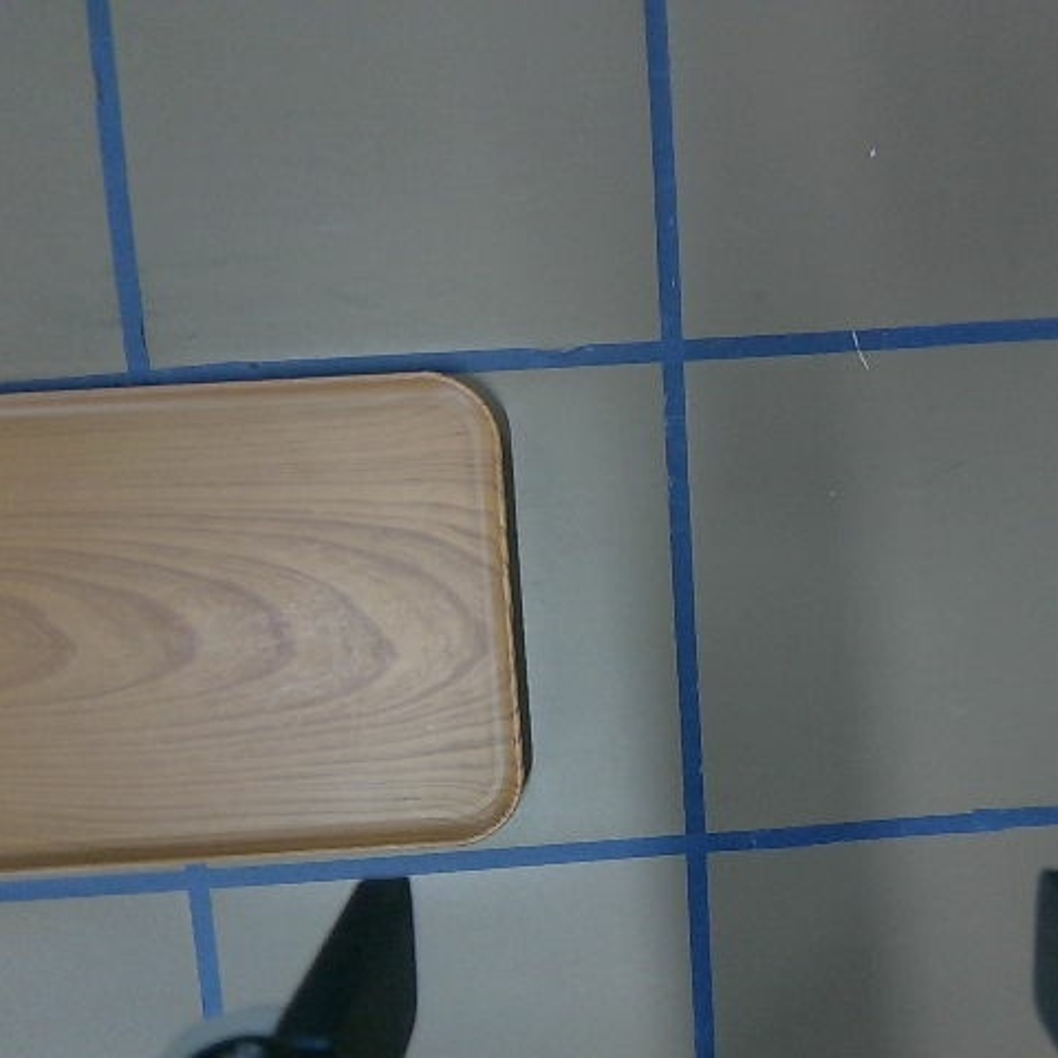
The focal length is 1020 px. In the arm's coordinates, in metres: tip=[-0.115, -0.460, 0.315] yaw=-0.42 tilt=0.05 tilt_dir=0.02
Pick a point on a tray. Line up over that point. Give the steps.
Tray: at (223, 611)
Where the gripper would land: (635, 591)
Gap right in the image ≈ -0.195 m
Gap up in the image ≈ -0.003 m
Image right, in the arm's axes = (cos(yaw), sin(yaw)) = (cos(-0.42), sin(-0.42)) = (0.913, -0.408)
Image up, in the arm's axes = (-sin(yaw), cos(yaw)) = (0.408, 0.913)
Move = gap right × image right + gap up × image up = -0.195 × (0.913, -0.408) + (-0.003) × (0.408, 0.913) = (-0.179, 0.077) m
Target = tip + move = (-0.115, -0.460) + (-0.179, 0.077) = (-0.294, -0.383) m
Distance to move = √((-0.179)² + 0.077²) = 0.195 m
Lined up before moving (within 0.02 m)? 0.195 ≥ 0.02, so no
